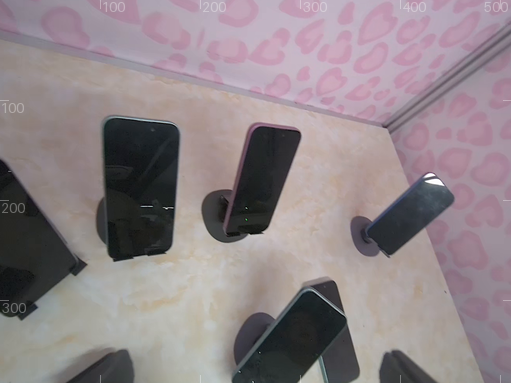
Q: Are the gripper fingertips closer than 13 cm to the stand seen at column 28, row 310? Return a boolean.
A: false
